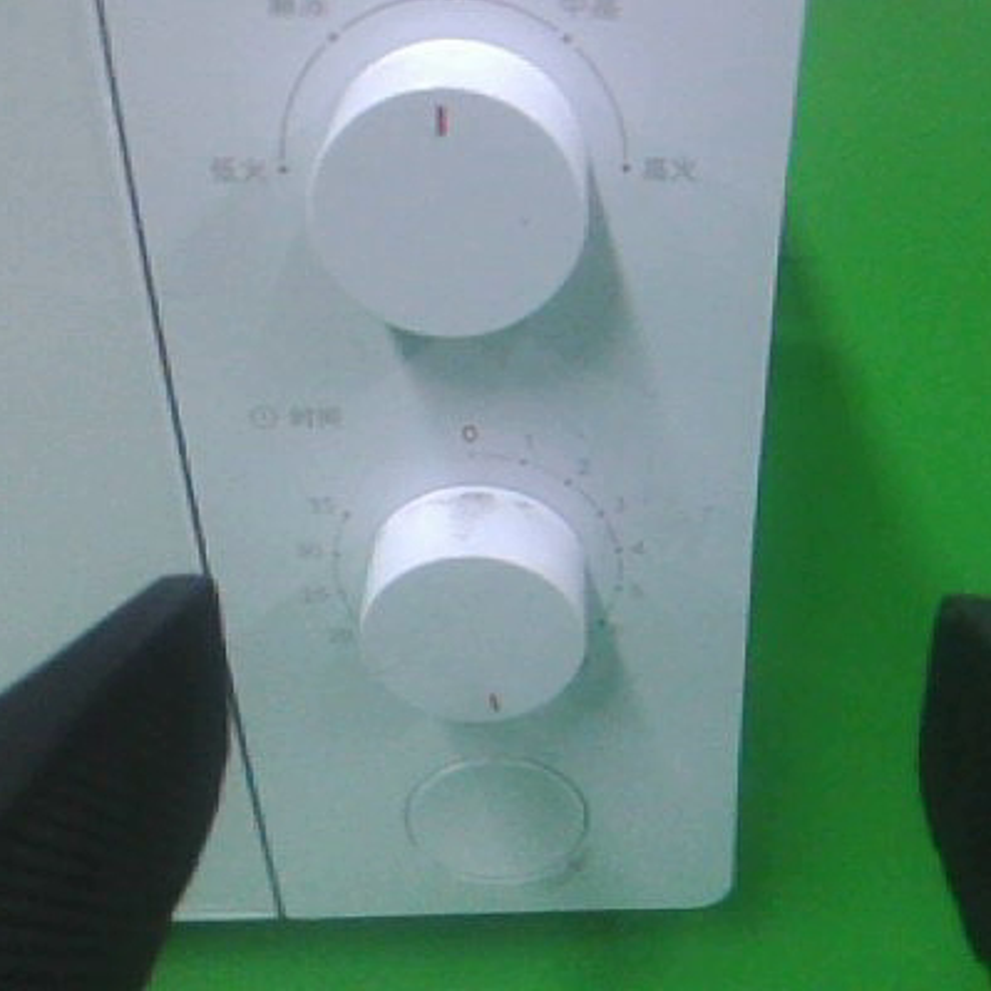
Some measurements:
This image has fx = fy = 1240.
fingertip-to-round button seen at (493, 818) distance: 128 mm.
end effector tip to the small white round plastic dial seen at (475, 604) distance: 73 mm.
